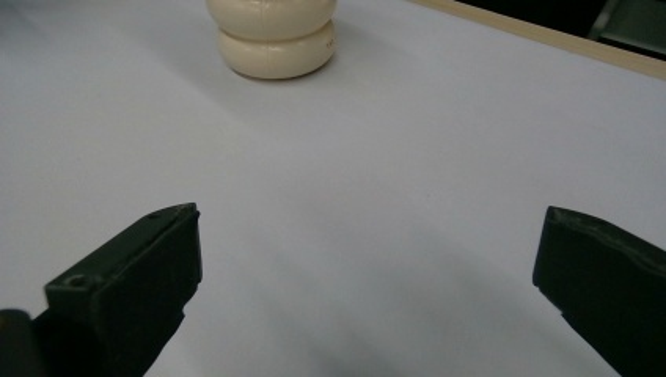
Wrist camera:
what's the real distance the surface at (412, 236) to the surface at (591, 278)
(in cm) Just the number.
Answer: 11.6
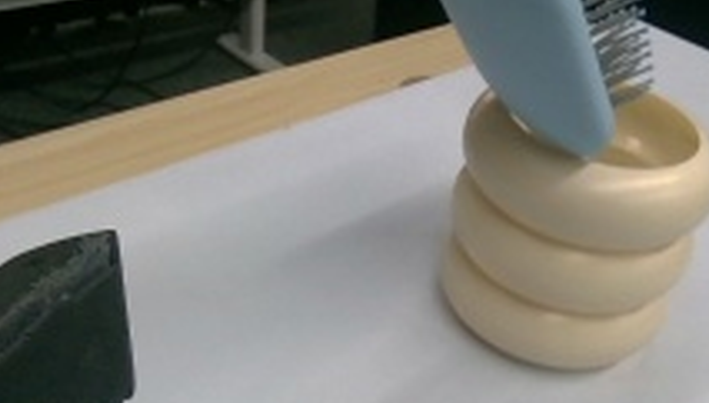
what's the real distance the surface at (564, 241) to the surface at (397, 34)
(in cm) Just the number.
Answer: 154.3
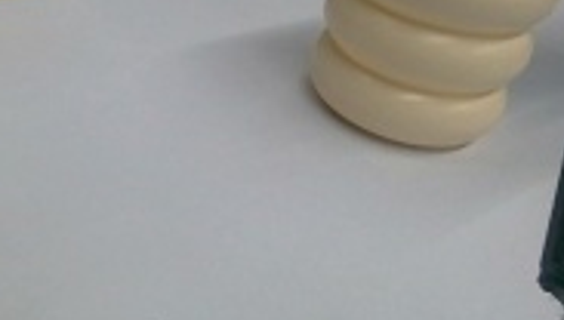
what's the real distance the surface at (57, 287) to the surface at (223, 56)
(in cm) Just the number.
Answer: 19.6
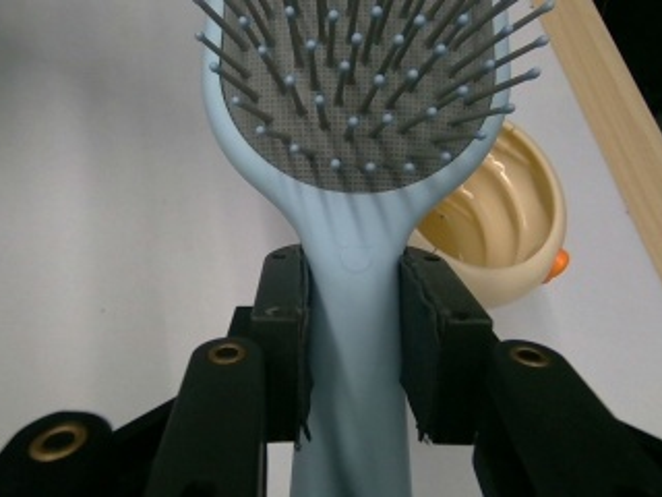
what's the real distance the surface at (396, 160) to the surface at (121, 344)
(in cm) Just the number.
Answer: 21.1
